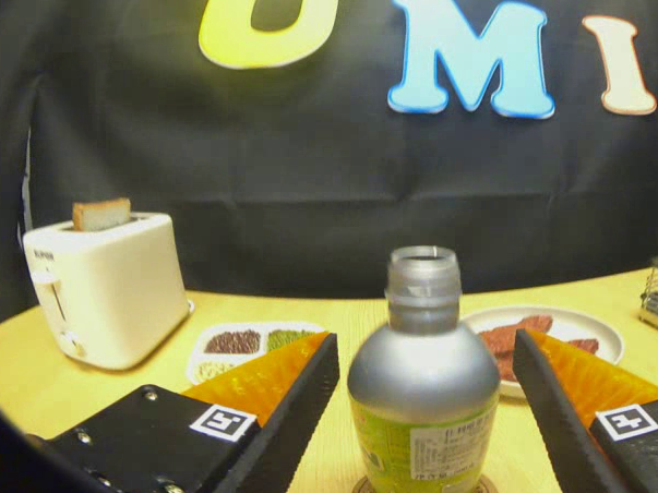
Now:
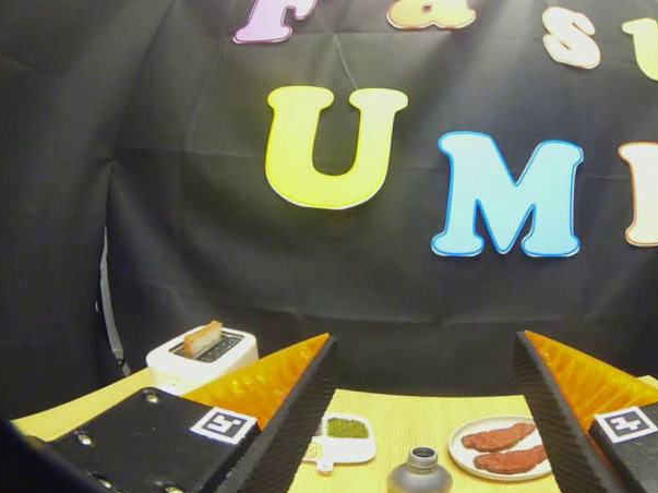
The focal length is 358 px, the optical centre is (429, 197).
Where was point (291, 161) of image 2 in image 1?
[228, 25]
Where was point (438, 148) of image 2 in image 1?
[391, 4]
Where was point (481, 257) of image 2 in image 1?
[447, 115]
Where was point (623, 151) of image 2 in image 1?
[587, 22]
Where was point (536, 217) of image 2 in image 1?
[504, 72]
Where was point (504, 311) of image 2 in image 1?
[479, 183]
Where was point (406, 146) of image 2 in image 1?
[355, 10]
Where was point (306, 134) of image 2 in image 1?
[245, 0]
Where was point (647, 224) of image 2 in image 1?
[623, 91]
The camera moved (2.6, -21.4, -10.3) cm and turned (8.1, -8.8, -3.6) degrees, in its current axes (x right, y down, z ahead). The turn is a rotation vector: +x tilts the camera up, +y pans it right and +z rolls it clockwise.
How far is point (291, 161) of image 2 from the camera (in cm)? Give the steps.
Same point in image 1: (228, 25)
Lens distortion: too large to triangulate
Depth: about 72.3 cm
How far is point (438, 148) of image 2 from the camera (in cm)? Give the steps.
Same point in image 1: (391, 4)
Lens distortion: too large to triangulate
Depth: about 75.1 cm
